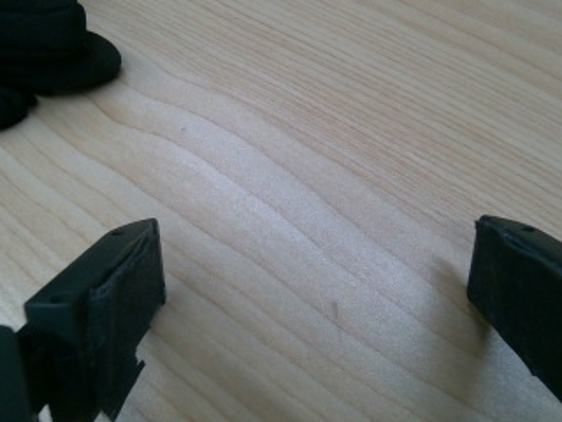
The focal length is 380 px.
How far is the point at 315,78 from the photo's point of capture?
0.452ft

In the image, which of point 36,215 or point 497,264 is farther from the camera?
point 36,215

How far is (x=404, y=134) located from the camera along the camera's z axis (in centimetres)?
12.6

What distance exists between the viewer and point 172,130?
0.126 m

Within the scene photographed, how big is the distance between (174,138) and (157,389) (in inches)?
2.95

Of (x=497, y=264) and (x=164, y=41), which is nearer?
(x=497, y=264)

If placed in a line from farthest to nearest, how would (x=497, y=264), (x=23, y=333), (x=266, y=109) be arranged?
(x=266, y=109) > (x=497, y=264) > (x=23, y=333)

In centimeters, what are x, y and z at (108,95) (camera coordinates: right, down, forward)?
(-6.0, -4.0, 13.3)

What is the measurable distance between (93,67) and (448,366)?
141 millimetres

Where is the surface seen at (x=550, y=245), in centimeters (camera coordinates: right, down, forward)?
(5.2, 0.7, 7.3)

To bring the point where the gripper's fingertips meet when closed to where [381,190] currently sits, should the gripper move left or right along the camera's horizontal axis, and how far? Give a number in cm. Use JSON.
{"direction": "right", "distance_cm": 2.1}

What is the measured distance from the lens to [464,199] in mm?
115

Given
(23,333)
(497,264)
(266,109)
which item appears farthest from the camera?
(266,109)

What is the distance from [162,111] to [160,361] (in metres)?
0.081

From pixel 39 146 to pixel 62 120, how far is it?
0.039ft

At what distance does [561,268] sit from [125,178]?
0.366 ft

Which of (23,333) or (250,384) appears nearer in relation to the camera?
(23,333)

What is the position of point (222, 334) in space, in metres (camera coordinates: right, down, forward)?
(-0.015, 0.031, 0.096)

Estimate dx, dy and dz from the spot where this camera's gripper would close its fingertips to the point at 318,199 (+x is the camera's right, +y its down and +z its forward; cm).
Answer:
(0.2, -1.2, 0.2)

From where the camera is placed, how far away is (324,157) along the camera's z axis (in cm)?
12.2

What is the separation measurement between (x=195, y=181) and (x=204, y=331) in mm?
45

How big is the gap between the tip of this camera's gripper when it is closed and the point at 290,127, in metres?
0.040

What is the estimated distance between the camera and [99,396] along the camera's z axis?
6.1cm

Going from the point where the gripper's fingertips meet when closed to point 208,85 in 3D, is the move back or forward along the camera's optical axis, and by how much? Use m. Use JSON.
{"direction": "forward", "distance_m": 0.024}

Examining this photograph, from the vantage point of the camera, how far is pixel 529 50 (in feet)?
0.478

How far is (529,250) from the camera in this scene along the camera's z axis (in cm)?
7.2

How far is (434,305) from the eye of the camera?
0.100m
